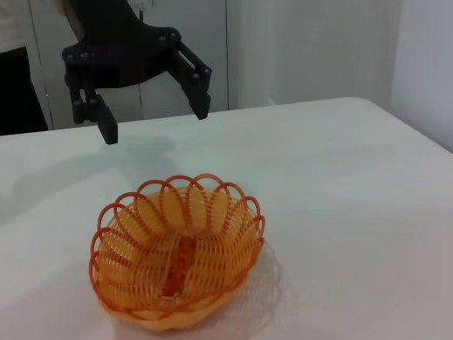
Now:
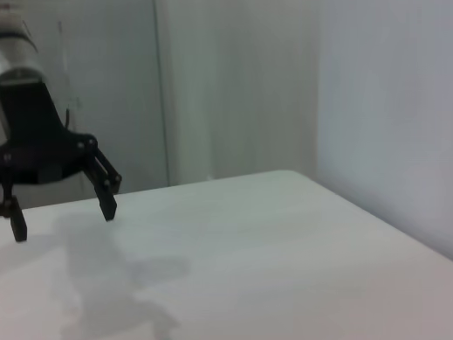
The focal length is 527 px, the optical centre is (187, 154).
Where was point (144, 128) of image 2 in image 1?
[206, 48]
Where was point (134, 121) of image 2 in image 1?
[197, 40]
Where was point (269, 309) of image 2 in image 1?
[324, 251]
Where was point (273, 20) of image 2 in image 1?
out of view
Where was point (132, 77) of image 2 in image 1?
out of view
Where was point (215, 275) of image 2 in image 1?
[268, 210]
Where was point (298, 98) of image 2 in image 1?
[377, 19]
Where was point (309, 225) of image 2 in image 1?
[376, 162]
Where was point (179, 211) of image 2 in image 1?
[235, 139]
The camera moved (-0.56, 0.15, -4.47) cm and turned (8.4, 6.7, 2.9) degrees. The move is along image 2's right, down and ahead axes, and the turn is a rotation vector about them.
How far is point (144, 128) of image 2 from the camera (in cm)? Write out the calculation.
Match in image 1: (206, 48)
Lens distortion: small
With the camera's turn undone = (206, 48) rotated by (-8.4, -6.7, -2.9) degrees = (141, 127)
Parallax in x = 141 − 144 = -3 px, too small to triangulate
Estimated depth ≈ 191.2 cm
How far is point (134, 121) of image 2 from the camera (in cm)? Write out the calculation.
Match in image 1: (197, 40)
Lens distortion: small
With the camera's turn undone = (197, 40) rotated by (-8.4, -6.7, -2.9) degrees = (132, 120)
Parallax in x = 132 − 134 = -2 px, too small to triangulate
Estimated depth ≈ 190.5 cm
